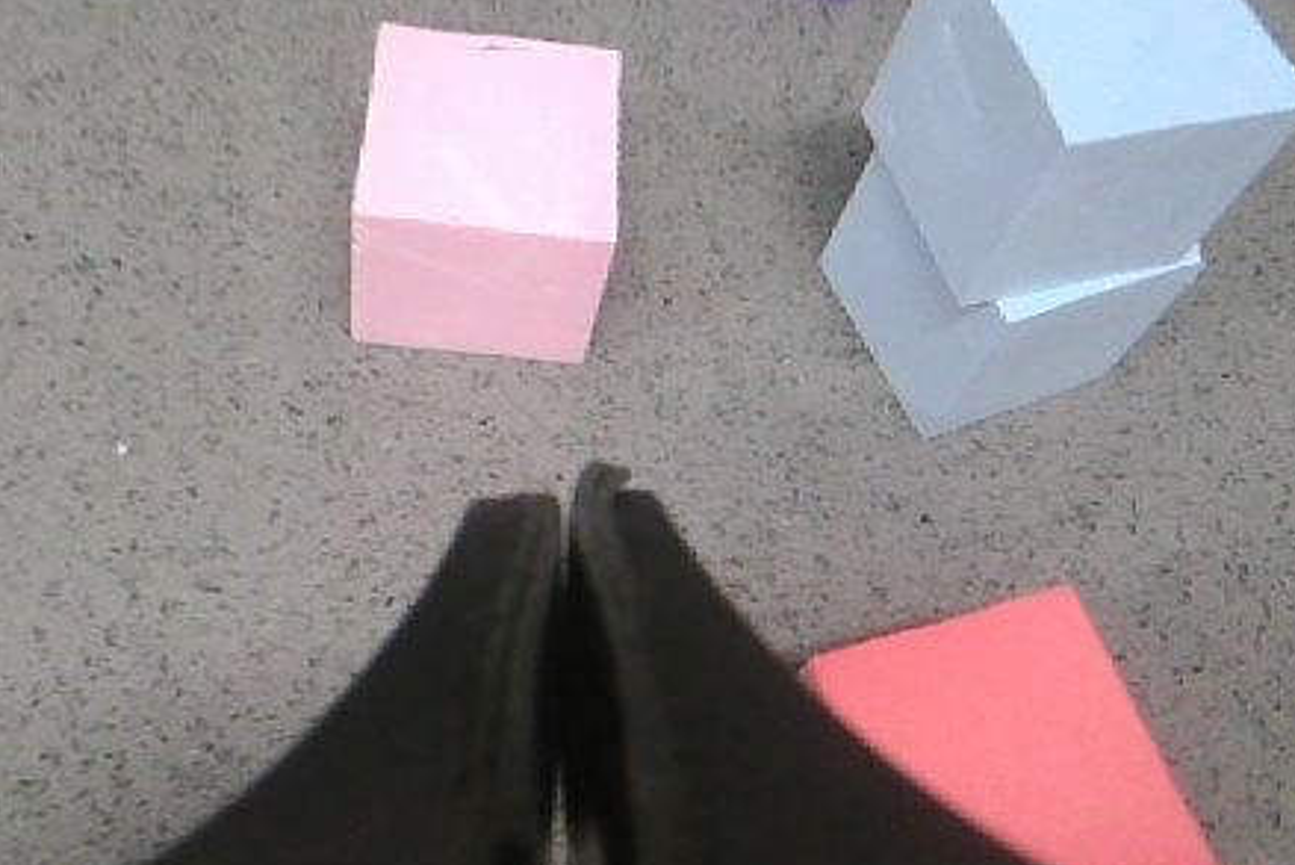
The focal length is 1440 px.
Picture this frame reflected across its horizontal center line. On which side of the gripped cube at pixel 485,214, left or right, does the blue block at pixel 957,361 land?
A. left B. right
B

The blue block at pixel 957,361 is not as close as the gripped cube at pixel 485,214 to which side edge of the photo, right or left?
A. left B. right
A

If the robot must leave behind whichever item appears nearer the top of the photo, which of the blue block at pixel 957,361 or the gripped cube at pixel 485,214 does it take?
A. the gripped cube B. the blue block
B

To drag a selection box from the center of the gripped cube at pixel 485,214 to the center of the blue block at pixel 957,361 in top-origin pixel coordinates, would the y displacement be negative or positive?
A. negative B. positive
B

